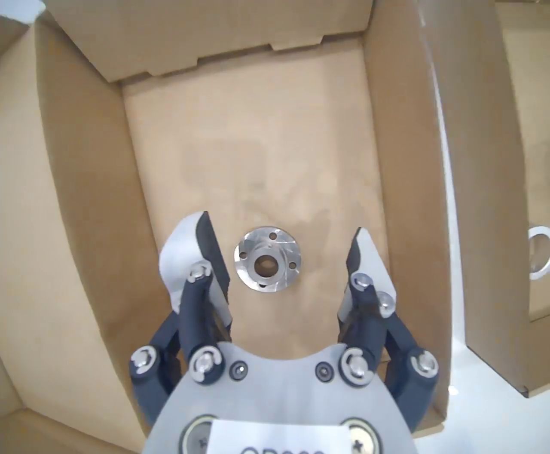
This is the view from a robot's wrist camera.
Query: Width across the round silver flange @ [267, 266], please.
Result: 5.6 cm
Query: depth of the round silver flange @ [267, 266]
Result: 17.5 cm
